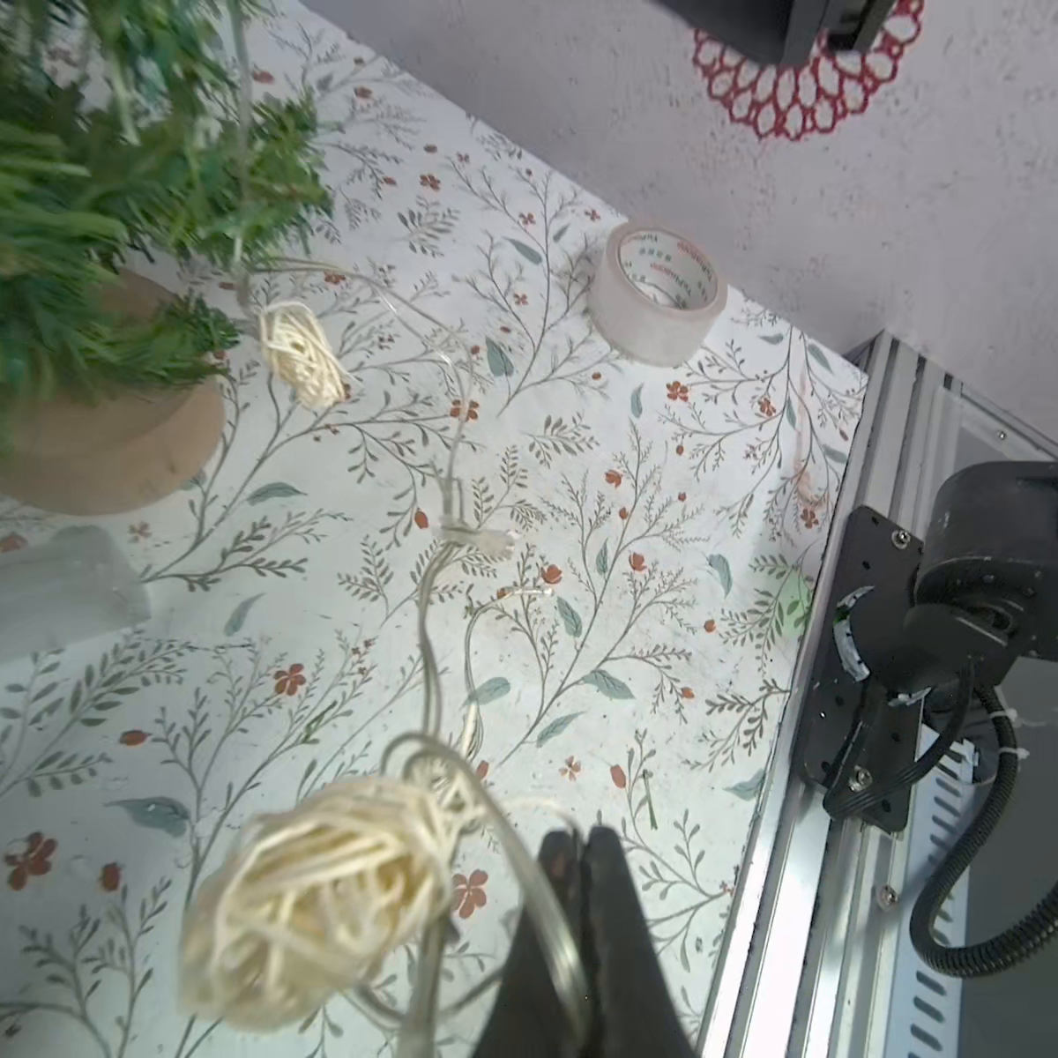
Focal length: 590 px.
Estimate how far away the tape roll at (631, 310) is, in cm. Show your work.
Actual span: about 8.9 cm
Edge pixels: (598, 268), (712, 325)
Apparent span = sqrt((712 - 598)^2 + (325 - 268)^2) = 127 px
Depth = focal length * actual span / apparent span = 590 * 8.9 / 127 = 41.3 cm
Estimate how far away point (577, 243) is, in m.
0.474
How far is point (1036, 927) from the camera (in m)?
0.266
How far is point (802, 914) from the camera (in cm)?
30.5
